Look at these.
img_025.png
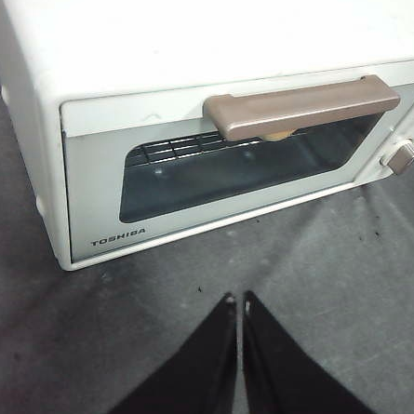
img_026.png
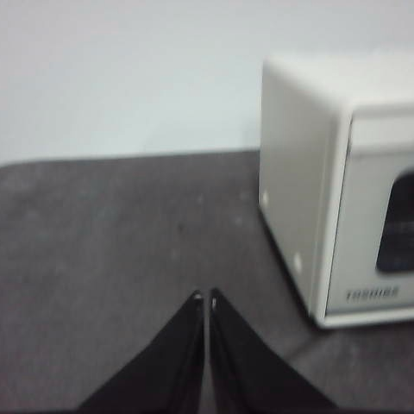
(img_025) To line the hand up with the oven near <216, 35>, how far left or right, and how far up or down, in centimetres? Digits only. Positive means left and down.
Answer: [1.4, -7.7]
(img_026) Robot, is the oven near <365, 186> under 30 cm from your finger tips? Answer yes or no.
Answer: Yes
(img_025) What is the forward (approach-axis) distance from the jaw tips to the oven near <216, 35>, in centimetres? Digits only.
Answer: 14.5
